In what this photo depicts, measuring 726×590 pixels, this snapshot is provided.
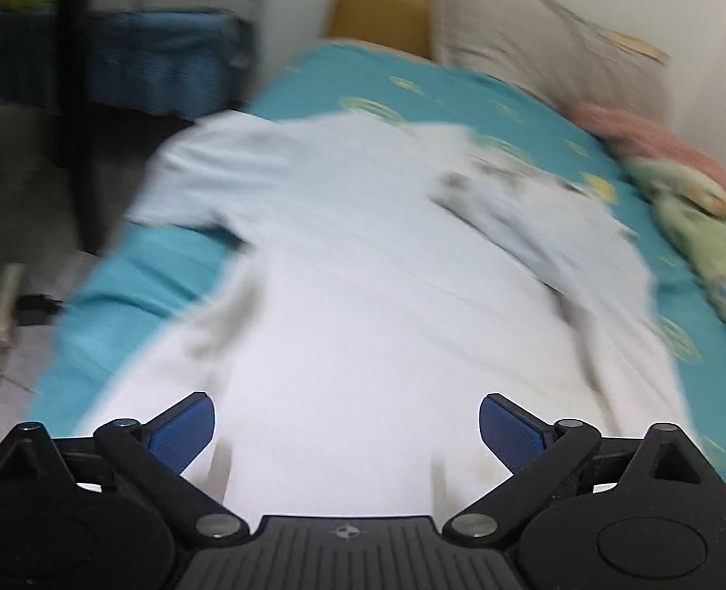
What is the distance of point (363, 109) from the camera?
554 millimetres

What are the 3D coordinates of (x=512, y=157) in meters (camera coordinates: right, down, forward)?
(0.214, -0.196, 0.581)

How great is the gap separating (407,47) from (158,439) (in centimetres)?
99.0

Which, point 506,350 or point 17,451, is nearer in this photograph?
point 17,451

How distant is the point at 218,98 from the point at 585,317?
0.818m

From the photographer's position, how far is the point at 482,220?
14.51 inches

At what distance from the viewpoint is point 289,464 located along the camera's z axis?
20.3 centimetres

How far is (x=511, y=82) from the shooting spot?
80.4 cm

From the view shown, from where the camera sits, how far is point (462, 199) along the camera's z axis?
381 millimetres

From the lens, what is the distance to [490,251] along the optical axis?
0.350 metres

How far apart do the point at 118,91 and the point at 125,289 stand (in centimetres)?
71.5

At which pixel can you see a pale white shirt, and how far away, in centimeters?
(355, 295), 28.9 centimeters

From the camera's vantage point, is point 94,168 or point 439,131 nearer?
point 439,131

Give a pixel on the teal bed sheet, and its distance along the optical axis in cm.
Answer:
(461, 95), 70.5 cm

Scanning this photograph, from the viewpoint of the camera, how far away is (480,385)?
0.263 m

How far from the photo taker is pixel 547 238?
38.6cm

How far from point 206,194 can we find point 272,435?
0.213m

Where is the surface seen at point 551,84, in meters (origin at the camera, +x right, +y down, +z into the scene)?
(0.421, -0.462, 0.825)

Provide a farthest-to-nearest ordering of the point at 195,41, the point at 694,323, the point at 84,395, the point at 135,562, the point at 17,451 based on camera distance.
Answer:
the point at 195,41, the point at 694,323, the point at 84,395, the point at 17,451, the point at 135,562
